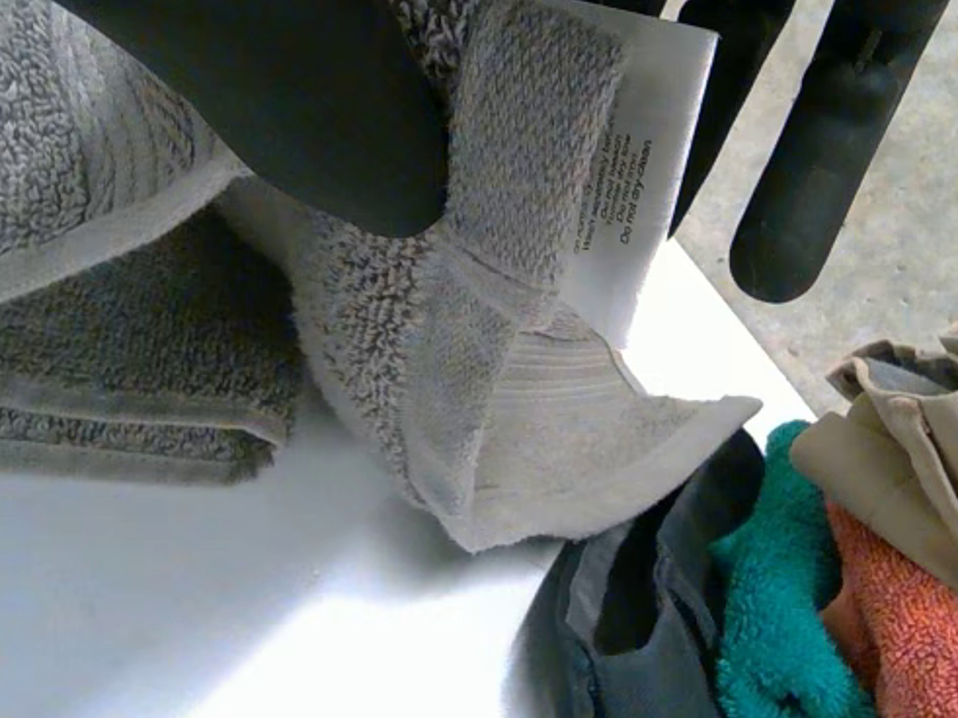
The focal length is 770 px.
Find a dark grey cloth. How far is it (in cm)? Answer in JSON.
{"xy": [631, 652], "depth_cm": 19.6}
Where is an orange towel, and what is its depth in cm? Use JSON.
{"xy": [957, 681], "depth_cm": 18.5}
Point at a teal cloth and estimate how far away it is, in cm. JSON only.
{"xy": [787, 689], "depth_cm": 21.6}
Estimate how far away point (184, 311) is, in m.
0.208
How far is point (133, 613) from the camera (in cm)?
17.3
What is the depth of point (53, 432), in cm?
18.1
